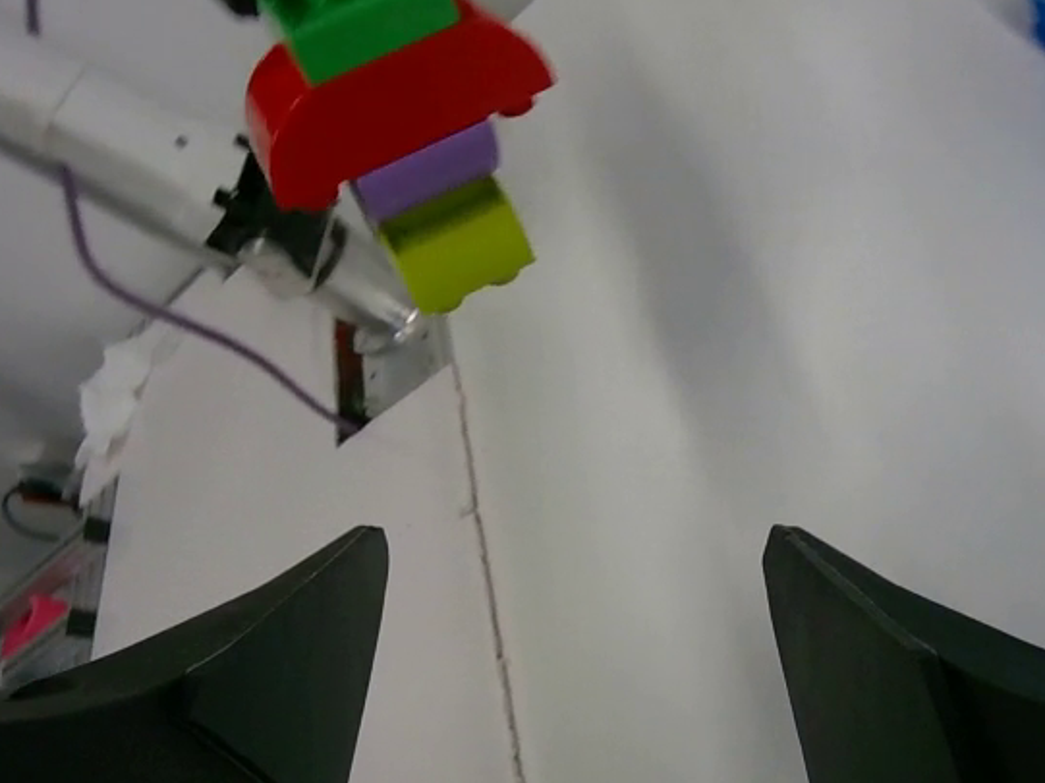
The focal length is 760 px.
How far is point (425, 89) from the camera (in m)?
0.15
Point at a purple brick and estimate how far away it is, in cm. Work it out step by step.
Position in the image: (460, 159)
Edges: (360, 203), (496, 143)
Span in pixels = √((496 - 360)² + (203 - 143)²) = 149 px
Actual span ≈ 3.2 cm
Depth = focal length × actual span / span in pixels = 760 × 3.2 / 149 = 16.3 cm
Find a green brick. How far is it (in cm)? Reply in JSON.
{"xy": [344, 16], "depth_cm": 13.5}
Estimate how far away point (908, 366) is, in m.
0.35
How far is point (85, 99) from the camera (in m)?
0.44
